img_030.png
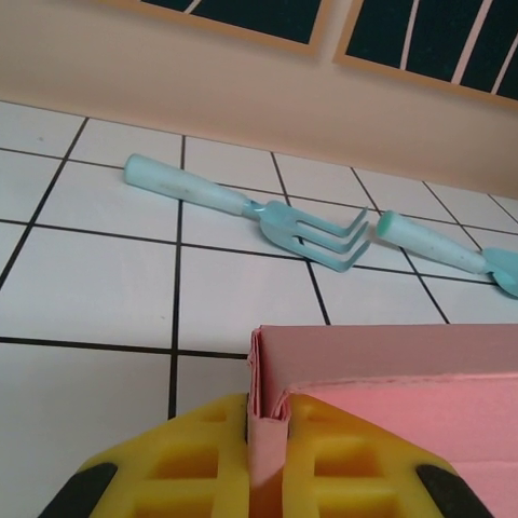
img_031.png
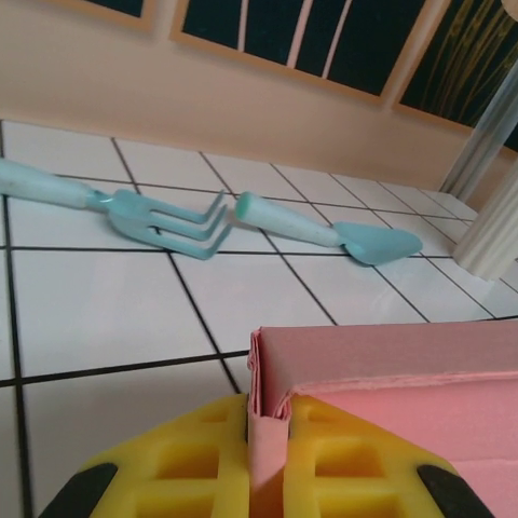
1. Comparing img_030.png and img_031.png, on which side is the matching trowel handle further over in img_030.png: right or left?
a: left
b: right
b
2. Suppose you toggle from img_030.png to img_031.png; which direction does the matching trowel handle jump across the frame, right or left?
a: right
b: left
b
